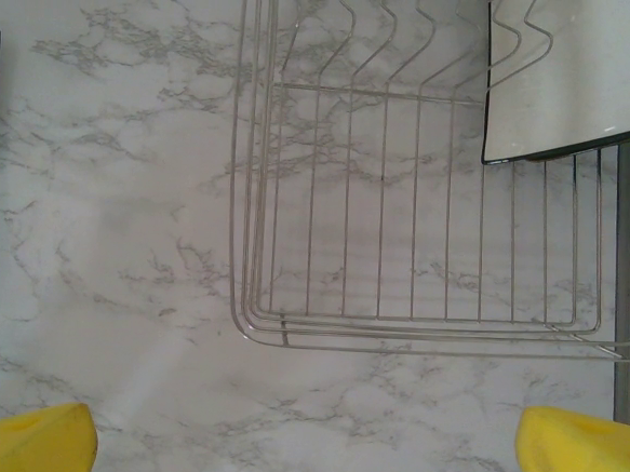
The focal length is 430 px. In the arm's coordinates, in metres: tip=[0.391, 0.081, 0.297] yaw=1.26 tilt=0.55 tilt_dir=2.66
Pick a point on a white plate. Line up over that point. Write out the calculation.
White plate: pixel (580, 99)
Going straight down, the gripper lands at: (273, 339)
Offset right in the image ≈ 0.203 m
Offset up in the image ≈ 0.168 m
Image right, in the arm's axes = (cos(yaw), sin(yaw)) = (cos(1.26), sin(1.26)) = (0.306, 0.952)
Image up, in the arm's axes = (-sin(yaw), cos(yaw)) = (-0.952, 0.306)
Move = offset right * image right + offset up * image up = 0.203 * (0.306, 0.952) + 0.168 * (-0.952, 0.306) = (-0.098, 0.245) m
New position = tip + move = (0.391, 0.081) + (-0.098, 0.245) = (0.293, 0.326) m
Length of the move = sqrt((-0.098)^2 + 0.245^2) = 0.264 m
Lined up to begin with (within 0.02 m)? 0.264 >= 0.02, so no
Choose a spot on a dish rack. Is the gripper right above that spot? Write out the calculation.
Dish rack: pixel (376, 240)
Going straight down, the gripper lands at: (273, 339)
Offset right in the image ≈ 0.091 m
Offset up in the image ≈ 0.089 m
Image right, in the arm's axes = (cos(yaw), sin(yaw)) = (cos(1.26), sin(1.26)) = (0.306, 0.952)
Image up, in the arm's axes = (-sin(yaw), cos(yaw)) = (-0.952, 0.306)
Move = offset right * image right + offset up * image up = 0.091 * (0.306, 0.952) + 0.089 * (-0.952, 0.306) = (-0.057, 0.114) m
New position = tip + move = (0.391, 0.081) + (-0.057, 0.114) = (0.334, 0.195) m
Length of the move = sqrt((-0.057)^2 + 0.114^2) = 0.127 m
Lined up (within 0.02 m)? 0.127 >= 0.02, so no
